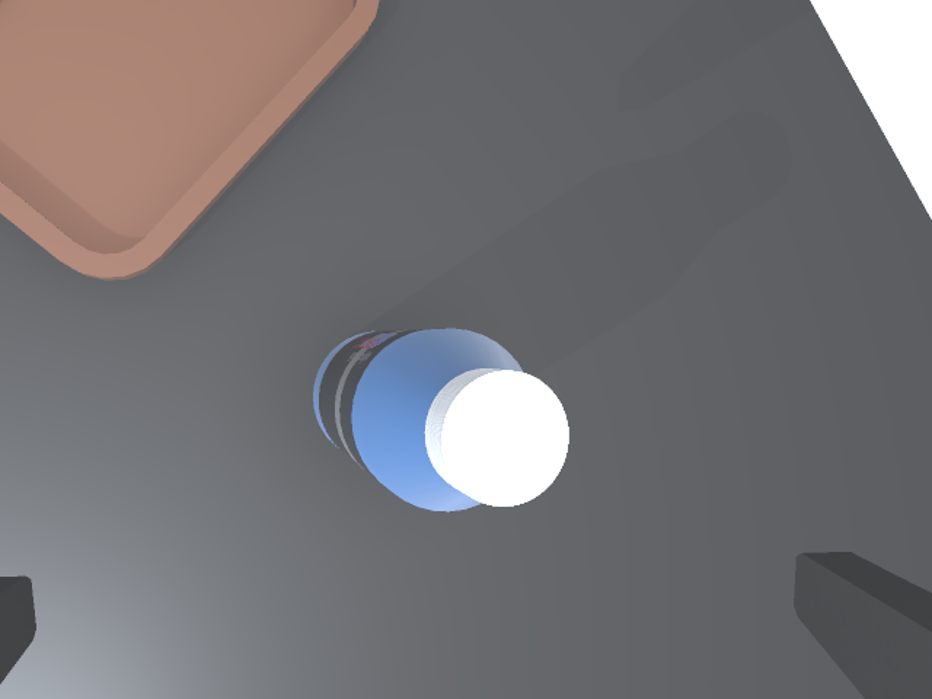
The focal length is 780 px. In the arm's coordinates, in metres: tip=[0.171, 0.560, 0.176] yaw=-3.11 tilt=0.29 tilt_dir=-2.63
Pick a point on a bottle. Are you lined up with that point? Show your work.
Bottle: at (441, 418)
Spot straight below the gripper: (284, 435)
Error right in the image: about 0.022 m
Error up in the image: about 0.018 m
Image right, in the arm's axes = (cos(yaw), sin(yaw)) = (cos(-3.11), sin(-3.11)) = (-1.000, -0.032)
Image up, in the arm's axes = (-sin(yaw), cos(yaw)) = (0.032, -1.000)
Move = error right * image right + error up * image up = 0.022 * (-1.000, -0.032) + 0.018 * (0.032, -1.000) = (-0.021, -0.019) m
Target = tip + move = (0.171, 0.560) + (-0.021, -0.019) = (0.150, 0.541) m
Length of the move = sqrt((-0.021)^2 + (-0.019)^2) = 0.028 m
Lined up (within 0.02 m)? 0.028 >= 0.02, so no
